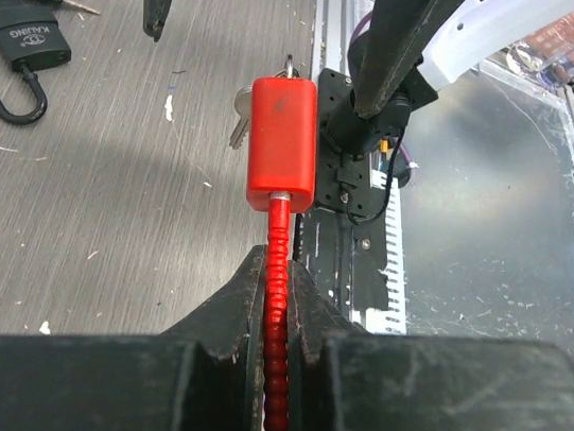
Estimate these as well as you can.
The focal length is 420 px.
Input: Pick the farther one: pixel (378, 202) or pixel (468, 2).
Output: pixel (378, 202)
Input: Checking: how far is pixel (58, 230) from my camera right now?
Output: 33.1cm
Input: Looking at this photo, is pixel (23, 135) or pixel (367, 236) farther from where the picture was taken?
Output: pixel (367, 236)
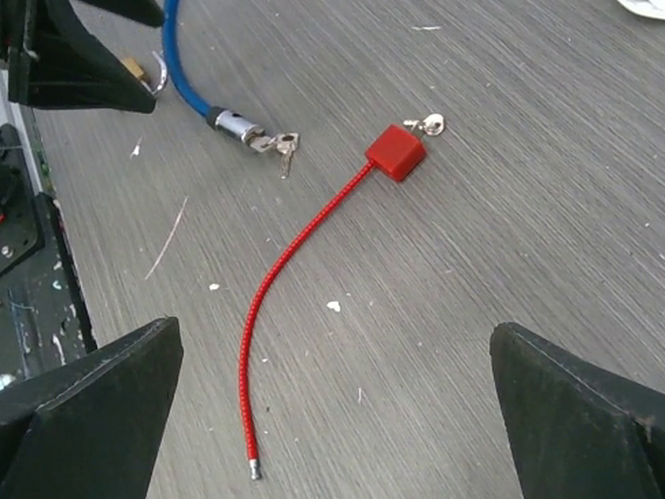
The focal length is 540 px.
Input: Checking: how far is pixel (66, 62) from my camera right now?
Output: 32.1cm
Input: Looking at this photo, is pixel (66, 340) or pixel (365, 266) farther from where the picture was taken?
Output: pixel (66, 340)
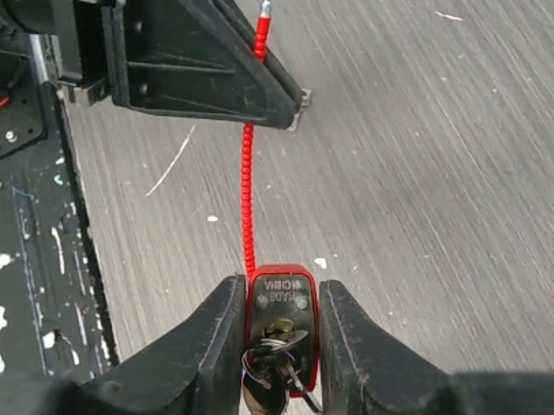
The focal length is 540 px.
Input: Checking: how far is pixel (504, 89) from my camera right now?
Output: 42.9cm
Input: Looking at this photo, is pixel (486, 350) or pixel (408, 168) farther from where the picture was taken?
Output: pixel (408, 168)
